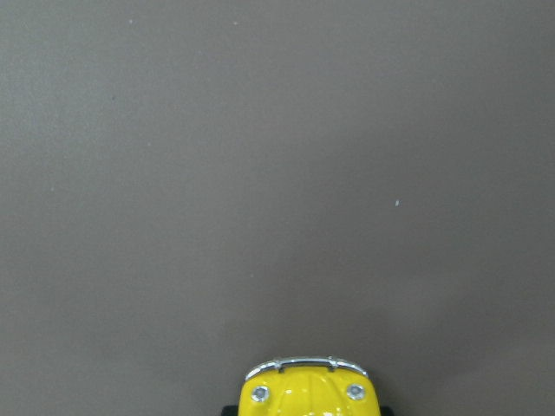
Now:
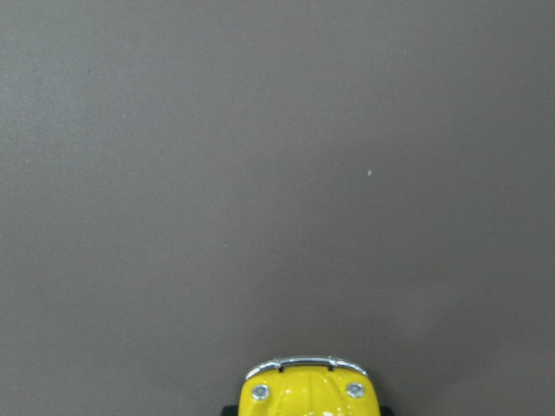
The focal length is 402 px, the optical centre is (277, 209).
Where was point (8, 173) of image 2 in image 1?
[33, 201]
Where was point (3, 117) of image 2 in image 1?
[28, 144]
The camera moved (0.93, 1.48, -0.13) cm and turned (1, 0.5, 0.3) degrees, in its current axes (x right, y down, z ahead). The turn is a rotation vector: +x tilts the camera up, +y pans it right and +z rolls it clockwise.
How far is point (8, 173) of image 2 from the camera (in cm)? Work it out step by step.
Same point in image 1: (33, 201)
Lens distortion: small
Without the rotation = (33, 201) rotated by (-1, -0.5, -0.3) degrees = (28, 209)
Shift in y = 209 - 173 = 36 px
Pixels from centre = 209 - 209 = 0 px
Depth = (focal length * move down - pixels from centre * move ahead) / shift = (402 * 1.48 - 0 * (-0.13)) / 36 = (594.96 - 0) / 36 = 594.96 / 36 = 16.5 cm
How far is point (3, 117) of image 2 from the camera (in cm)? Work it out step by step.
Same point in image 1: (28, 144)
Lens distortion: small
Without the rotation = (28, 144) rotated by (-1, -0.5, -0.3) degrees = (23, 152)
Shift in y = 152 - 117 = 35 px
Pixels from centre = 152 - 209 = -57 px
Depth = (focal length * move down - pixels from centre * move ahead) / shift = (402 * 1.48 - (-57) * (-0.13)) / 35 = (594.96 - 7.41) / 35 = 587.55 / 35 = 16.8 cm
